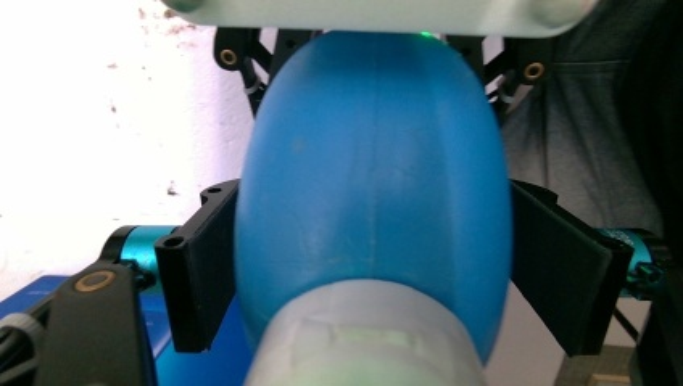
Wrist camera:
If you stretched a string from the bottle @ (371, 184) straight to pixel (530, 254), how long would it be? 5.3 cm.
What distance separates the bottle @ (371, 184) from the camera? 6.0 cm.
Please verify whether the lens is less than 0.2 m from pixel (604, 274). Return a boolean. True
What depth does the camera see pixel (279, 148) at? 6.3 cm.
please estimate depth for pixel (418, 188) 6.0 cm.
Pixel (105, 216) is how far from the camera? 29.5 cm.
